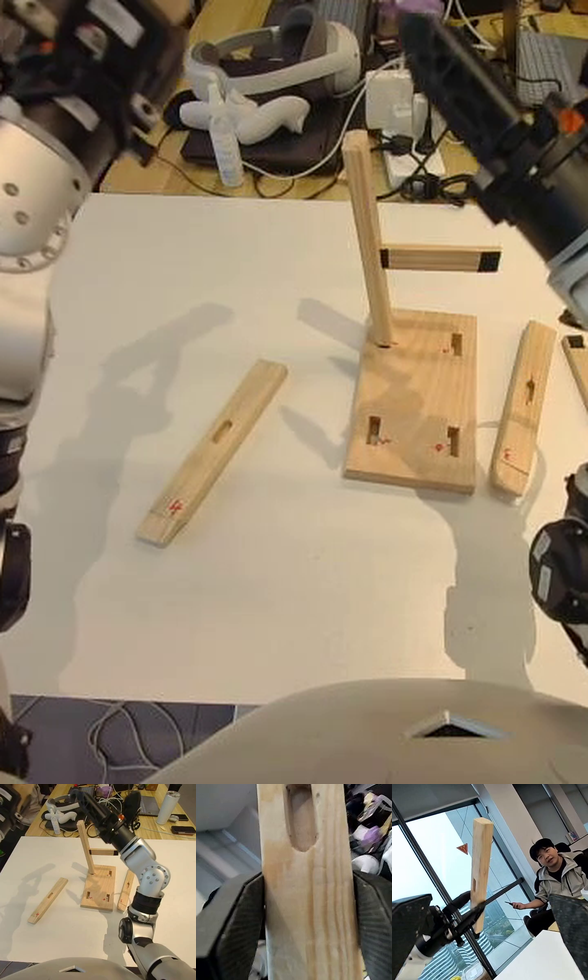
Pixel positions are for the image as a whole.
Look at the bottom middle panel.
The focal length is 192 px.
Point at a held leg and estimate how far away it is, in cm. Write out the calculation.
Pixel: (304, 807)
Endpoints: (262, 866), (350, 861)
Apparent size = √((350 - 262)² + (866 - 861)²) = 88 px
True size ≈ 3.9 cm
Distance from the camera = focal length × true size / apparent size = 192 × 3.9 / 88 = 8.5 cm
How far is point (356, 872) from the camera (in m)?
0.088
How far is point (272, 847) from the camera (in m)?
0.086
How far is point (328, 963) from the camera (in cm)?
8.1
